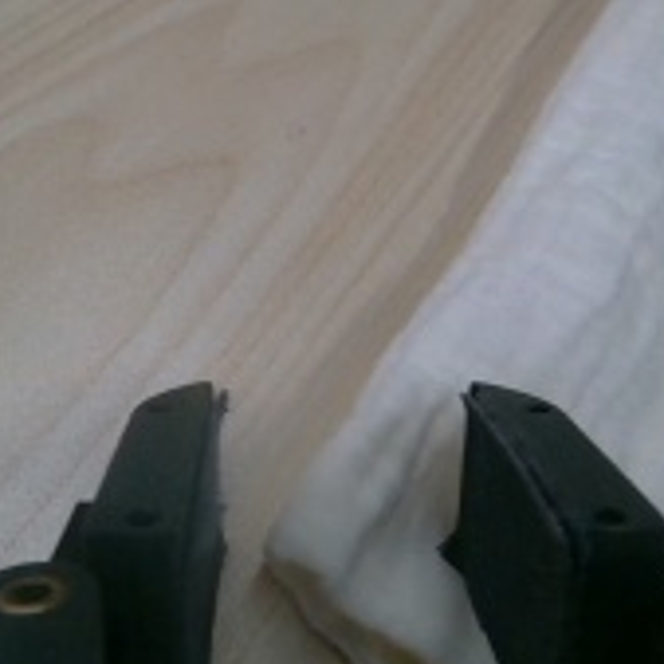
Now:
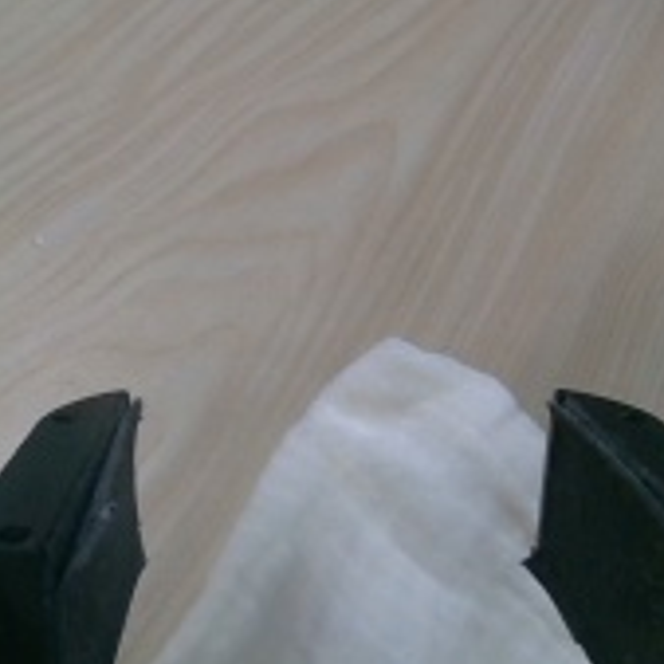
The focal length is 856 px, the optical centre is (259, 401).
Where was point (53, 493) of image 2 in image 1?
on the gripper
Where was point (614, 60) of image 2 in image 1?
out of view
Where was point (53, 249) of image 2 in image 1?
out of view
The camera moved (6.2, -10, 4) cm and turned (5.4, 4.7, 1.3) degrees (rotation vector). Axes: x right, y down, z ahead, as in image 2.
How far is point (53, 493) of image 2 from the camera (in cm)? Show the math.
Same point in image 1: it moves with the camera, so can't triangulate
Depth ≈ 7.9 cm
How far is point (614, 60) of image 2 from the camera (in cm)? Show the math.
Same point in image 1: out of view, so can't triangulate
Depth ≈ 30.4 cm
